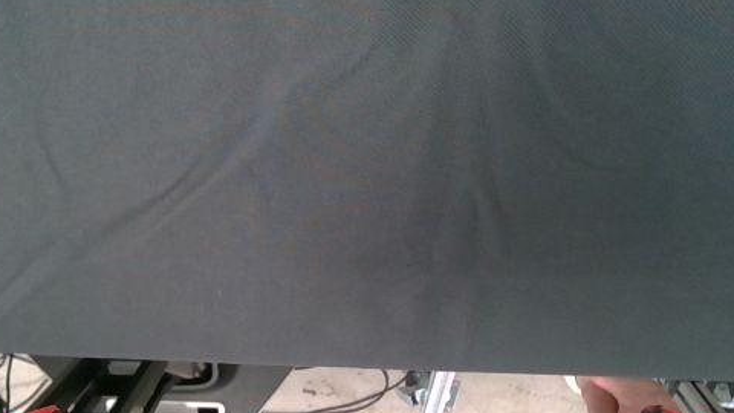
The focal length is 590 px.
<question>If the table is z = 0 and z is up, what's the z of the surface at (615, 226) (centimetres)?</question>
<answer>0</answer>
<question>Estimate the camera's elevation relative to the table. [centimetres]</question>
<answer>21</answer>
